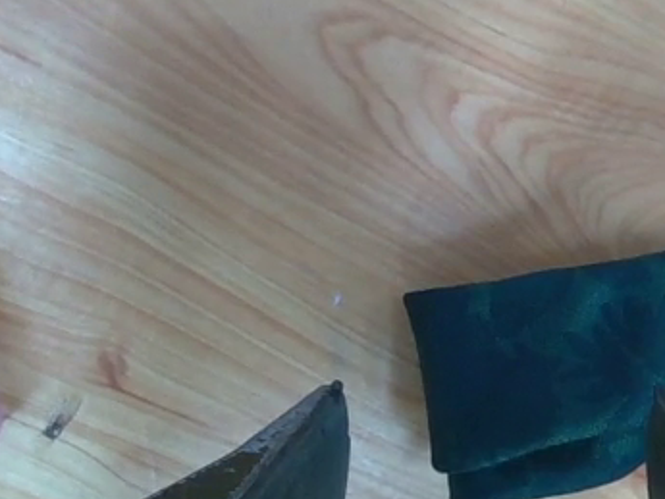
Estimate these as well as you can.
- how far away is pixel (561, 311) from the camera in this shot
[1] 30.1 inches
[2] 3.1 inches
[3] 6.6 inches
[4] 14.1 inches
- [3] 6.6 inches
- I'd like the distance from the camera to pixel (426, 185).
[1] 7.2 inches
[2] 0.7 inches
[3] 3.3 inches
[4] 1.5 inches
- [1] 7.2 inches
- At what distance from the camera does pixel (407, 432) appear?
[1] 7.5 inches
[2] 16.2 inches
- [1] 7.5 inches
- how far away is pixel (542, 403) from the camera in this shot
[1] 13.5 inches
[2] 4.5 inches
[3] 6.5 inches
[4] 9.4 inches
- [3] 6.5 inches
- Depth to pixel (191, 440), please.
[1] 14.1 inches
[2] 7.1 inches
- [2] 7.1 inches
